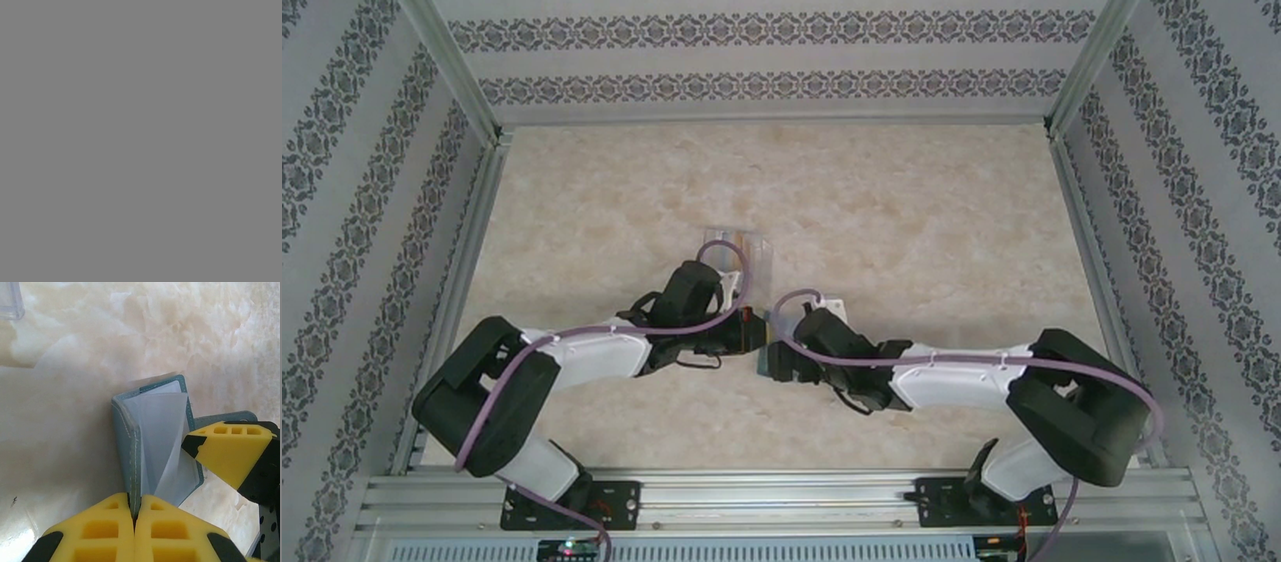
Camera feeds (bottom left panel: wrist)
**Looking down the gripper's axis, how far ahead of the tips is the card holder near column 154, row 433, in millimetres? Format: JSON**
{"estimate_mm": 77}

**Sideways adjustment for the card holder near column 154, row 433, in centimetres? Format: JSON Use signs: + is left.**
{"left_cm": -1.4}

